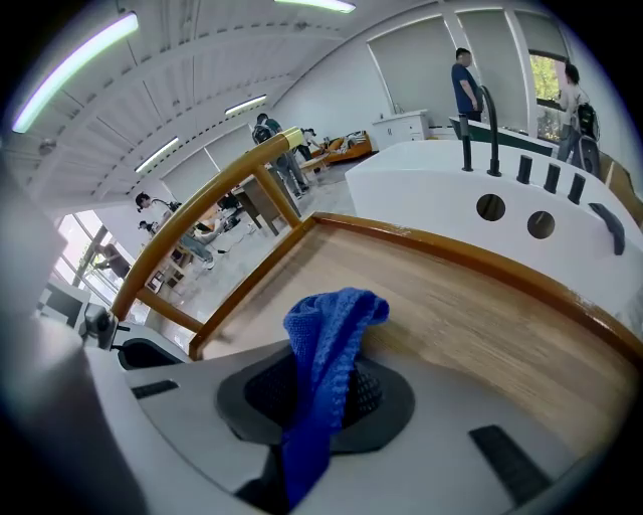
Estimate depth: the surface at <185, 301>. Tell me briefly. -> From the lens, the surface at <185, 301> is about 6.6 ft away.
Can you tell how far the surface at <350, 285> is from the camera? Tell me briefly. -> From the lens, the surface at <350, 285> is about 0.5 ft away.
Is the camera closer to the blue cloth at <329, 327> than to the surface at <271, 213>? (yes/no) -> yes
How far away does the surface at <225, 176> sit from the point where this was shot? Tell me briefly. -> Measured from the camera, the surface at <225, 176> is 0.5 ft away.
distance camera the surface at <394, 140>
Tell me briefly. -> Along the camera's viewing axis, the surface at <394, 140> is 7.4 ft out.
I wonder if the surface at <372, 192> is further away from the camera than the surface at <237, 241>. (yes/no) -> no
